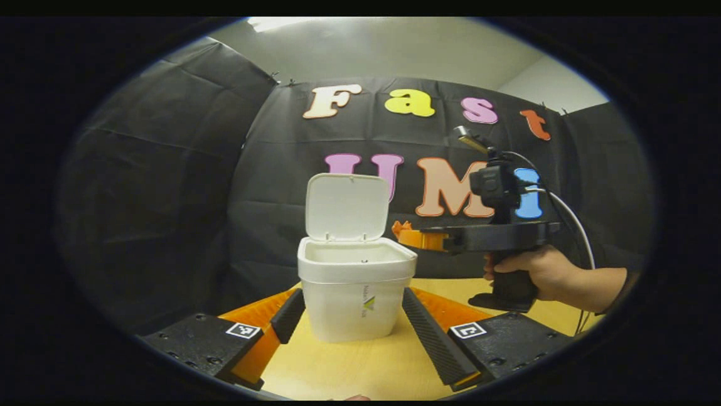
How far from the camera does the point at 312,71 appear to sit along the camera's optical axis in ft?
3.52

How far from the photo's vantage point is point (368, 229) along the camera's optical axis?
1.563 ft

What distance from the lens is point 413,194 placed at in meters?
0.76

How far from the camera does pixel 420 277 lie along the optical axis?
0.78 metres

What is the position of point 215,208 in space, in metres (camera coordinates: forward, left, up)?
(0.699, 0.637, -0.021)

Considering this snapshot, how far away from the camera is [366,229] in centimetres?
47.5

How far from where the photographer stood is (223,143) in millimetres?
692

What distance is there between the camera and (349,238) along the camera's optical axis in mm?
470

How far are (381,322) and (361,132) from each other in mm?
794

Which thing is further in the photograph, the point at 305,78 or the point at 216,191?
the point at 305,78

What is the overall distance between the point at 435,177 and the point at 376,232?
41.8 centimetres

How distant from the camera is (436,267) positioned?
0.76m

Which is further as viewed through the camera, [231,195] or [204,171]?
[231,195]

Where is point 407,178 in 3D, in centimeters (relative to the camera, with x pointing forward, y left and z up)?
(76.3, -18.7, 11.1)

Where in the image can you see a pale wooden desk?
(356, 366)

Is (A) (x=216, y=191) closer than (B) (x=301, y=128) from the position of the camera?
Yes

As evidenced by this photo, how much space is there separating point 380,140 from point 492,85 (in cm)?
75.5

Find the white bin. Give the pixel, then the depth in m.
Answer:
(356, 290), 0.292 m

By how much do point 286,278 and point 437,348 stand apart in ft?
2.91
